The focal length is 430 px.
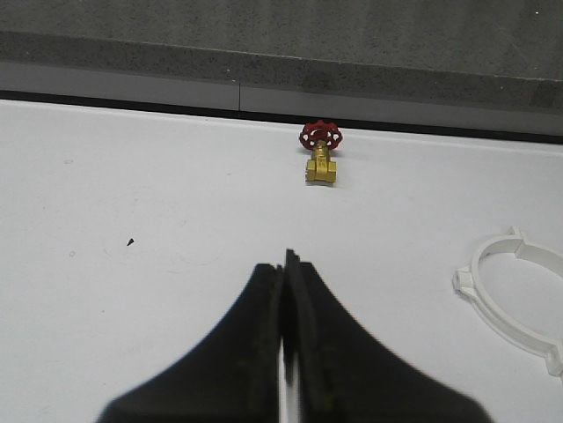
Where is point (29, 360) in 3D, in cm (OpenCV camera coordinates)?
(-19.1, 12.7, 32.8)

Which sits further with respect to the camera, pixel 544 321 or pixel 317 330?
pixel 544 321

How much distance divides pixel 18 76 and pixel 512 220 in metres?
0.634

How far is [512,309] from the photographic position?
39.6 cm

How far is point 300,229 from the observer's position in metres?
0.451

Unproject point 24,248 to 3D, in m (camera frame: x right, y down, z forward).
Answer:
(-0.241, 0.052, 0.406)

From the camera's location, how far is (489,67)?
548mm

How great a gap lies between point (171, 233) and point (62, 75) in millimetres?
292

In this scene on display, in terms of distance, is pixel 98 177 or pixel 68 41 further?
pixel 68 41

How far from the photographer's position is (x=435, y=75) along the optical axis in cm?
53.4

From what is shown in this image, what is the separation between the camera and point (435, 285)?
41.0cm

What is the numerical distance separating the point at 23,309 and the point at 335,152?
373 mm

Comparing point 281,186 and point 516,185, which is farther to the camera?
point 516,185

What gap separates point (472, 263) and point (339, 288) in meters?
0.129

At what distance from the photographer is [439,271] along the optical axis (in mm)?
422

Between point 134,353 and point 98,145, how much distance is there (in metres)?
0.282

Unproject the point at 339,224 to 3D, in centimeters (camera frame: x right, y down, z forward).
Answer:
(6.2, 3.5, 46.0)

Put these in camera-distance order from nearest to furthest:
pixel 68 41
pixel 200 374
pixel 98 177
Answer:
pixel 200 374
pixel 98 177
pixel 68 41

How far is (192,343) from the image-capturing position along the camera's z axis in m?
0.348

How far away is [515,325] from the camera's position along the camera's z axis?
0.363m

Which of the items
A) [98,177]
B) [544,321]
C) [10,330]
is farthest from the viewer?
[98,177]

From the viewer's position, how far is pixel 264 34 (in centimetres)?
57.3

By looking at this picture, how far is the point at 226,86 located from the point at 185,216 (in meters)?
0.200
